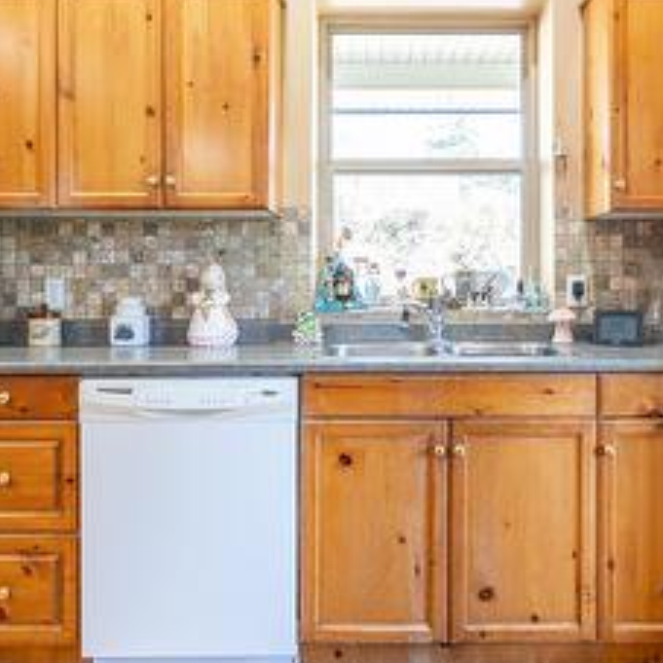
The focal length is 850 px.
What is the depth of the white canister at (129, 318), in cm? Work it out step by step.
Opposite edges: (129, 295), (129, 348)
True size ≈ 18.5 cm
Size in pixels = 348 - 295 = 53 px
Distance = focal length × true size / size in pixels = 850 × 18.5 / 53 = 296.7 cm
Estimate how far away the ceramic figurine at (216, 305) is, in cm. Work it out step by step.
Opposite edges: (219, 263), (207, 349)
True size ≈ 30.6 cm
Size in pixels = √((219 - 207)² + (349 - 263)²) = 87 px
Distance = focal length × true size / size in pixels = 850 × 30.6 / 87 = 299.0 cm
